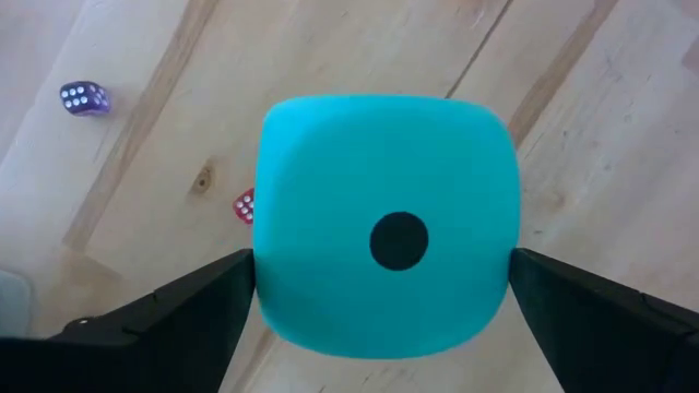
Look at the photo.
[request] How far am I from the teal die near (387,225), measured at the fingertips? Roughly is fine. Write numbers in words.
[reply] fourteen millimetres
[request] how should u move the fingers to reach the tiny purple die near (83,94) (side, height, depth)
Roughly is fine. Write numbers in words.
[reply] left by one hundred thirty-four millimetres; up by forty-six millimetres; forward by seventy-one millimetres
